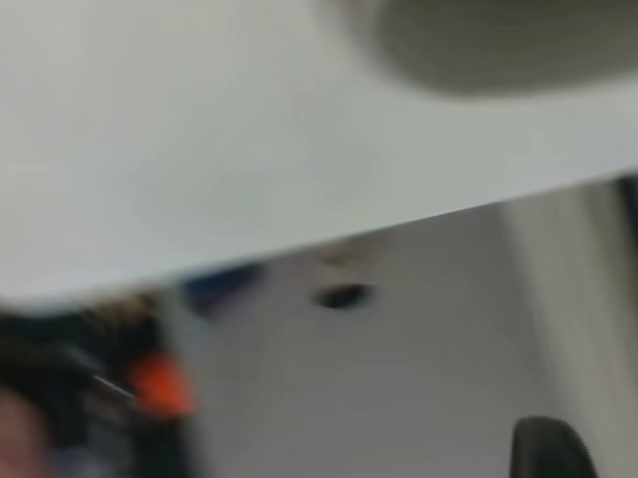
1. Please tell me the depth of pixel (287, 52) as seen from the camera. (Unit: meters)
It's 0.324 meters away.
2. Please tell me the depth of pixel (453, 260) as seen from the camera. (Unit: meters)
It's 1.362 meters away.
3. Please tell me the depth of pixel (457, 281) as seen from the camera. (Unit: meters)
It's 1.356 meters away.
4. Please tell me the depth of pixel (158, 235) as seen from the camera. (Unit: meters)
It's 0.486 meters away.
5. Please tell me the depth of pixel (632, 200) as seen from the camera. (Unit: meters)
It's 1.074 meters away.
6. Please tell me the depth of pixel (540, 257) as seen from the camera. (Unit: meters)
It's 1.097 meters away.
